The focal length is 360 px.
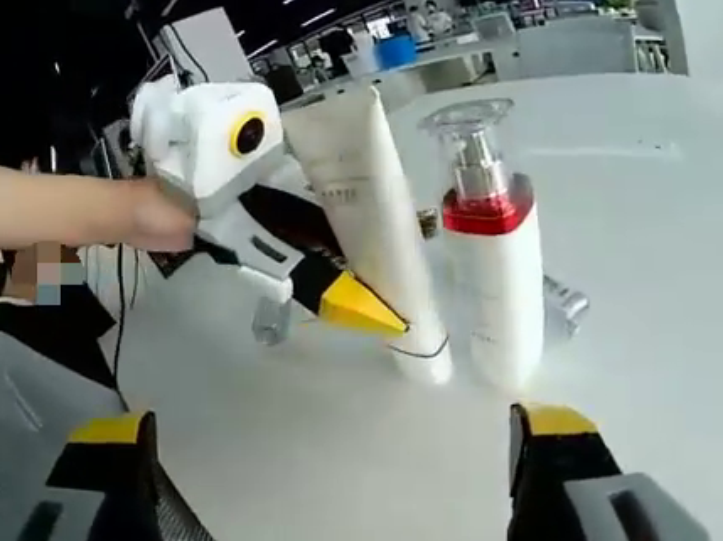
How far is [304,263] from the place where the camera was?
0.637ft

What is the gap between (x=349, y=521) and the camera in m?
0.166

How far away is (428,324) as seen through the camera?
0.196 meters

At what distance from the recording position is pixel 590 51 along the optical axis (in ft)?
2.469

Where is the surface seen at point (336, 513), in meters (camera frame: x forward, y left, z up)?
(0.173, 0.012, -0.143)

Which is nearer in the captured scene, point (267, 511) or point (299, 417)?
point (267, 511)

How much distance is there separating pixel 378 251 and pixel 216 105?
112mm

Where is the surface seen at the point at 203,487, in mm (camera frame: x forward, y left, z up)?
(207, 113, -163)

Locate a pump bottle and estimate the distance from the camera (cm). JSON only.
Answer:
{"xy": [491, 265], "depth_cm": 14.8}

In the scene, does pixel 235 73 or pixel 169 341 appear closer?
pixel 169 341

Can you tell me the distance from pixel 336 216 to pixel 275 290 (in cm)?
5.5

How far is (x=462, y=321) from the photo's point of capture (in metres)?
0.266

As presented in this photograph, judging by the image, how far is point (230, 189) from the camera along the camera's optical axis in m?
0.189

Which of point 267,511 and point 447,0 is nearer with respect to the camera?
point 267,511

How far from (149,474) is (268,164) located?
7.23 inches

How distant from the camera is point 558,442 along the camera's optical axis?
0.077 metres

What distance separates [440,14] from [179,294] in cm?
572.2

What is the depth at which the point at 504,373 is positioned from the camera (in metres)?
0.193
